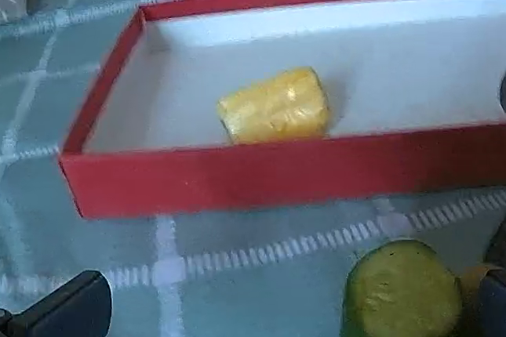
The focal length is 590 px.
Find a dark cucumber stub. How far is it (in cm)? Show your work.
Location: (403, 302)
Edge pixels: (343, 316), (455, 329)
Apparent size = sqrt((455 - 343)^2 + (329 - 316)^2) = 113 px
Actual size ≈ 3.0 cm
Depth = focal length * actual size / apparent size = 590 * 3.0 / 113 = 15.7 cm
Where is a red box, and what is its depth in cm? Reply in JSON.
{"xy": [451, 23], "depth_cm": 38.2}
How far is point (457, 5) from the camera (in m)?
0.387
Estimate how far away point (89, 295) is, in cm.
12.2
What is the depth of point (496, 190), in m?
0.239
